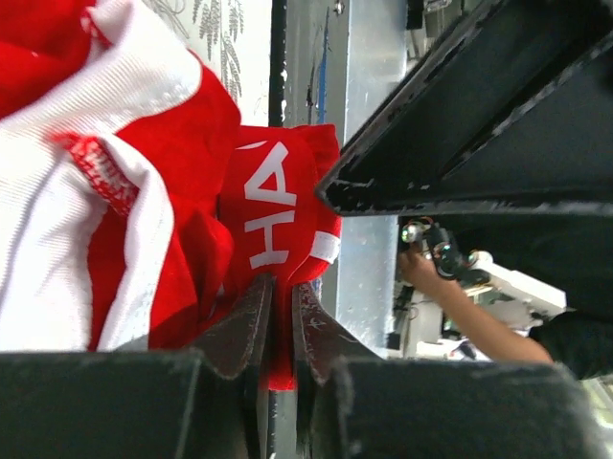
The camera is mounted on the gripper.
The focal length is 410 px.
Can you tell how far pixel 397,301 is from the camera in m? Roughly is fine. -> 0.88
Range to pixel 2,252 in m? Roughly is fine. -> 0.08
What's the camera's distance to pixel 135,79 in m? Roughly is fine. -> 0.08
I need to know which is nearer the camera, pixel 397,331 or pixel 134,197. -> pixel 134,197
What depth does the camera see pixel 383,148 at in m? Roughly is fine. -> 0.12
